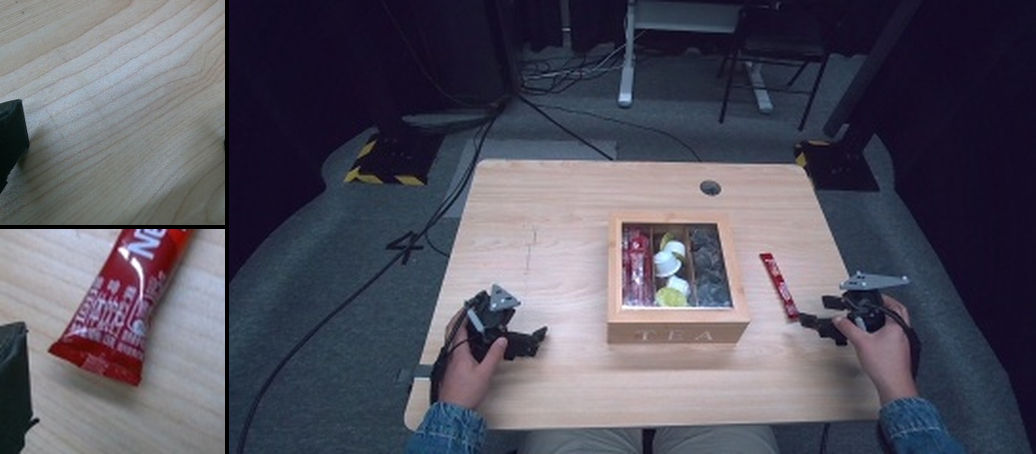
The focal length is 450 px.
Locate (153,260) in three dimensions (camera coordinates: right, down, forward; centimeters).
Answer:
(1.2, -2.4, 13.2)

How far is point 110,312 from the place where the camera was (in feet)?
0.417

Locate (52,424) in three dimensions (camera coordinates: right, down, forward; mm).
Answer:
(-17, 24, 132)

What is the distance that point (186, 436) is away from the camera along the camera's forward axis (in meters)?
0.125

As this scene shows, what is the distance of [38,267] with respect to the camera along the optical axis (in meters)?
0.152

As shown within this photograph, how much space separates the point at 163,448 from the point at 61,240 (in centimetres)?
7.8

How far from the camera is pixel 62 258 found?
15.2cm

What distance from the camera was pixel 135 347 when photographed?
0.125m

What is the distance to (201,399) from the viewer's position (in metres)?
0.129

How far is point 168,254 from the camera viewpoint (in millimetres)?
134

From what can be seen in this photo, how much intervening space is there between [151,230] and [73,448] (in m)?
0.069

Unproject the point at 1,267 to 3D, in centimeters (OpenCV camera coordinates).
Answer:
(-3.8, -2.5, 15.4)

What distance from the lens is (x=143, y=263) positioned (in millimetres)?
131

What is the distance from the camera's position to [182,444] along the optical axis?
0.125 meters

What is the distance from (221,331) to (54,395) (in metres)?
0.054
